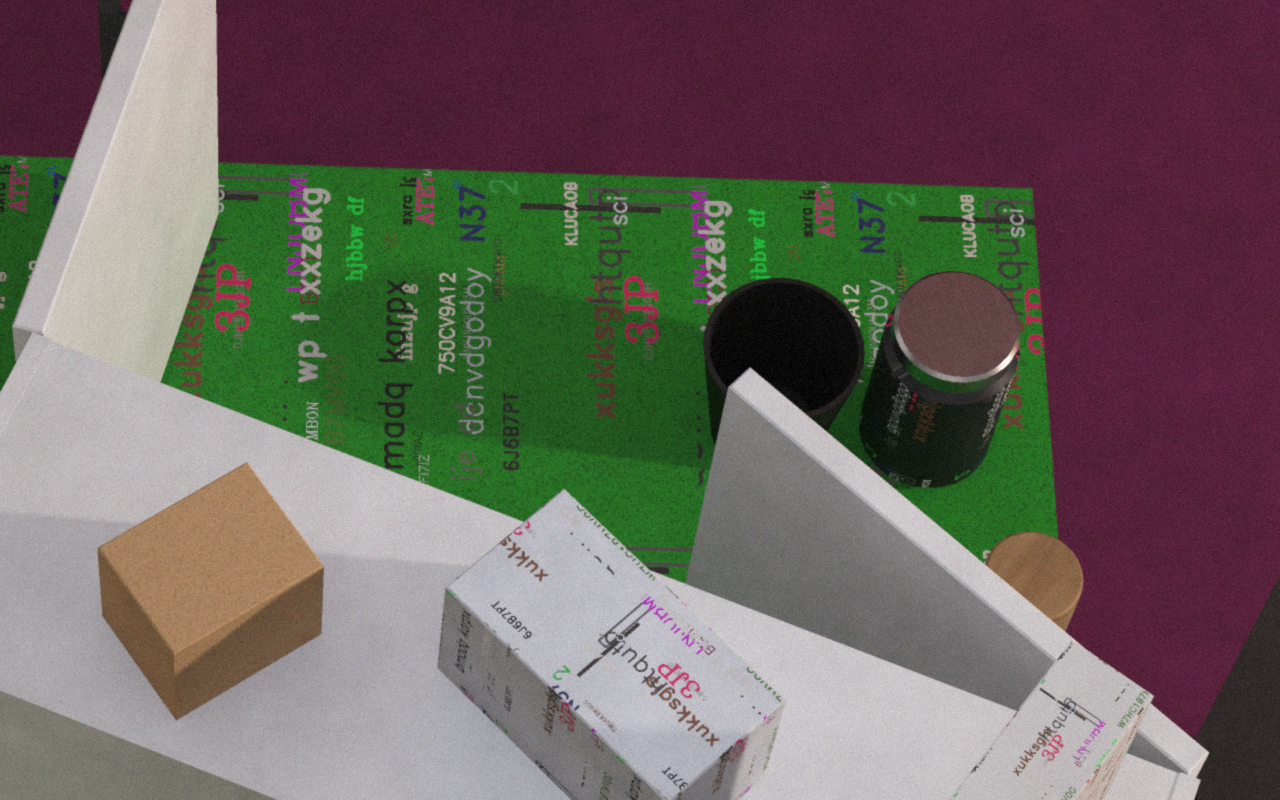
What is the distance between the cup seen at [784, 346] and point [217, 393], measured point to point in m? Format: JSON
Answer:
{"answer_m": 0.29}
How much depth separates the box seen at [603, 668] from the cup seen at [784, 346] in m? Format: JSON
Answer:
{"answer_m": 0.49}
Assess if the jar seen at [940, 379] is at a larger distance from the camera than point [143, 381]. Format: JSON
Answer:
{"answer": true}
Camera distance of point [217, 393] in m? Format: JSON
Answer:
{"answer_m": 2.06}
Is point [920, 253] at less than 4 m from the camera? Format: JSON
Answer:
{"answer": true}
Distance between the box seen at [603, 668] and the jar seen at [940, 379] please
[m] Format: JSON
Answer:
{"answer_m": 0.44}
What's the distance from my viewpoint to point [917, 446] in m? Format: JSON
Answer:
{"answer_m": 2.02}
